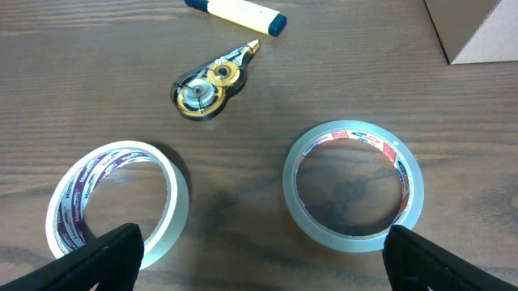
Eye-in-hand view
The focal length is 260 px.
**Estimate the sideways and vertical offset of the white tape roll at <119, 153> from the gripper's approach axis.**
left by 10.7 centimetres; down by 2.1 centimetres

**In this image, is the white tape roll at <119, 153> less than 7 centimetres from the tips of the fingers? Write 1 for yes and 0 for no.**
0

